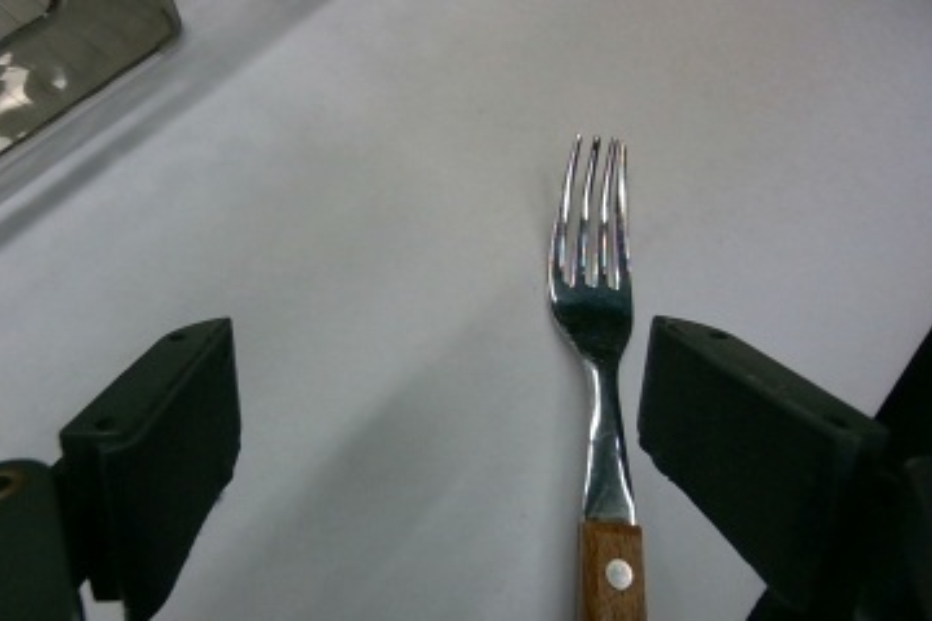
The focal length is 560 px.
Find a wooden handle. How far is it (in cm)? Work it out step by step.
Location: (612, 542)
Edges: (581, 571), (643, 571)
Size in the image = 643 - 581 = 62 px
Real size: about 1.4 cm
Distance from the camera = focal length * real size / size in the image = 560 * 1.4 / 62 = 12.6 cm
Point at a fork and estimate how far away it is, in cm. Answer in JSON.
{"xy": [588, 267], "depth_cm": 16.5}
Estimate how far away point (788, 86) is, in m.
0.196
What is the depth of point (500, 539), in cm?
13.6
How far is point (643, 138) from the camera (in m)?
0.185
